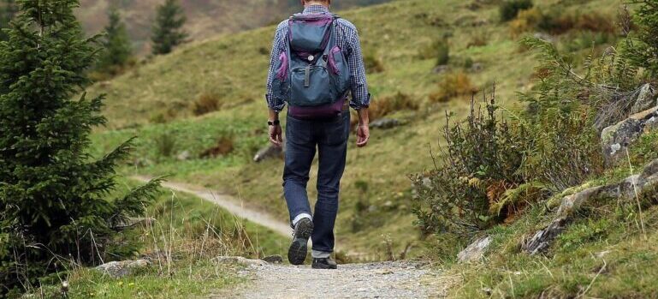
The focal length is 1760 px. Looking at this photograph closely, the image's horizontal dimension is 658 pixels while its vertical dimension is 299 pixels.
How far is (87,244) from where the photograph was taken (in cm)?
1598

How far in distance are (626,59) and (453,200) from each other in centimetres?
221

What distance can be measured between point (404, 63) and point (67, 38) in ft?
135

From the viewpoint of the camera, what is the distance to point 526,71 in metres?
39.1

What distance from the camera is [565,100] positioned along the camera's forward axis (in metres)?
16.0

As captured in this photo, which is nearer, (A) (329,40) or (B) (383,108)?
(A) (329,40)

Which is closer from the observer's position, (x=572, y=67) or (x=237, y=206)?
(x=572, y=67)

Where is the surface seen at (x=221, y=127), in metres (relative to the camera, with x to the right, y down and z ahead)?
(-3.14, -0.65, 51.09)

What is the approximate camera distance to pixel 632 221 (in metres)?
10.3

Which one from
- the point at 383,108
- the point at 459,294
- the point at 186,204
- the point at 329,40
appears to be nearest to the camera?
the point at 459,294

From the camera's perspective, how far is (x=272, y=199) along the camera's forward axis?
1391 inches

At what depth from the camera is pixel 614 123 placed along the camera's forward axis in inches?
602

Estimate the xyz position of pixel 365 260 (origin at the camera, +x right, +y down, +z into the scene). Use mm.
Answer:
(467, 1412, 22297)

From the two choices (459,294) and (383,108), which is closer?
(459,294)

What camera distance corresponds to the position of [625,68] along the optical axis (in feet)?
53.5

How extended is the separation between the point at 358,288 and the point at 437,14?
210 ft

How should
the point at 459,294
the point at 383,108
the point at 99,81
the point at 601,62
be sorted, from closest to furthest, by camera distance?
the point at 459,294 → the point at 601,62 → the point at 383,108 → the point at 99,81

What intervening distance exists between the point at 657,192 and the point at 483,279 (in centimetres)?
117

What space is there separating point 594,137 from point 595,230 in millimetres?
3853

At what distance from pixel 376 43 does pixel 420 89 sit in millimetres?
25744

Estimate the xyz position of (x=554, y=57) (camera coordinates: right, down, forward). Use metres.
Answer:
(2.15, -0.87, 16.73)

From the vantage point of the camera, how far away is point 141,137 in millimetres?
50781

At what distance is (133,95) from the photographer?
229 ft
